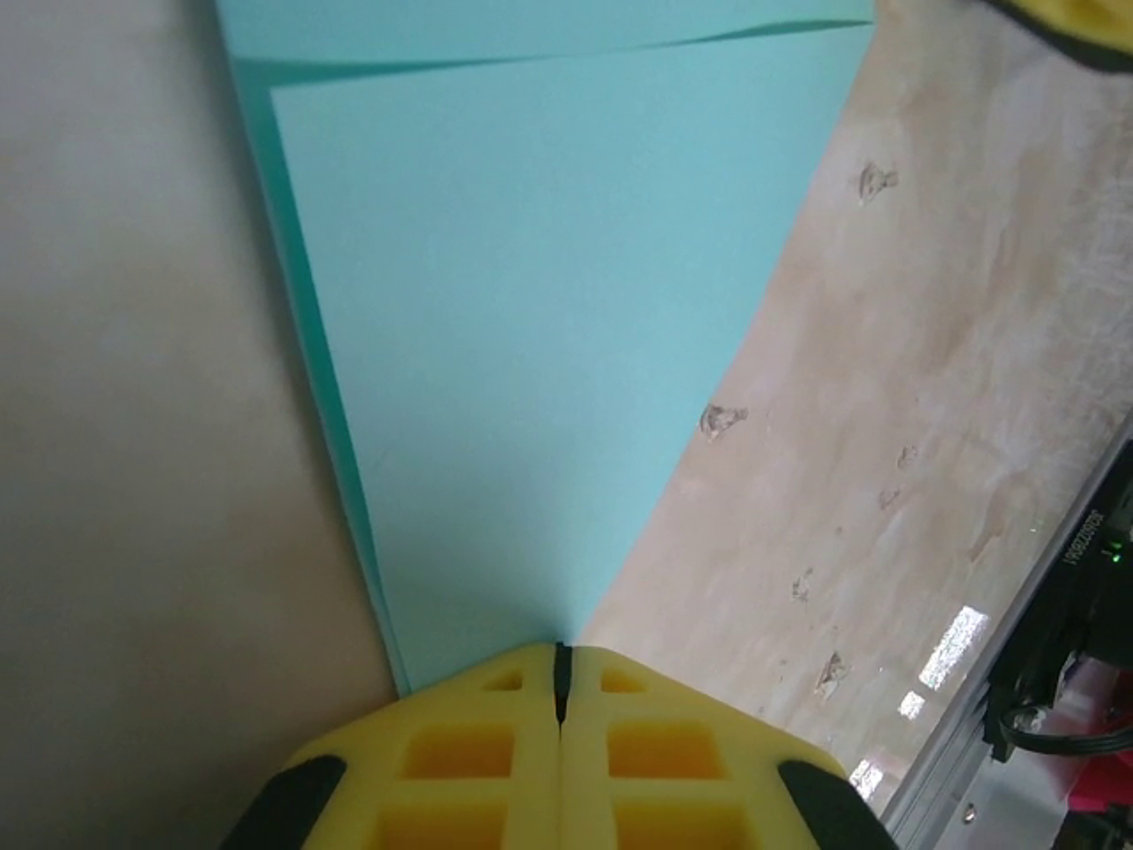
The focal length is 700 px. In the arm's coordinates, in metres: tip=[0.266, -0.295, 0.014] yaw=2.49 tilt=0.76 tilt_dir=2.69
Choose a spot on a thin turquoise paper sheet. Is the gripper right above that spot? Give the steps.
Thin turquoise paper sheet: pixel (528, 248)
Where the gripper would land: (549, 677)
Gap right in the image ≈ -0.005 m
Gap up in the image ≈ 0.056 m
Image right, in the arm's axes = (cos(yaw), sin(yaw)) = (cos(2.49), sin(2.49)) = (-0.795, 0.606)
Image up, in the arm's axes = (-sin(yaw), cos(yaw)) = (-0.606, -0.795)
Move = gap right · image right + gap up · image up = -0.005 · (-0.795, 0.606) + 0.056 · (-0.606, -0.795) = (-0.030, -0.048) m
New position = tip + move = (0.266, -0.295) + (-0.030, -0.048) = (0.236, -0.343) m
Distance to move = √((-0.030)² + (-0.048)²) = 0.057 m
Lined up (within 0.02 m)? 0.057 ≥ 0.02, so no
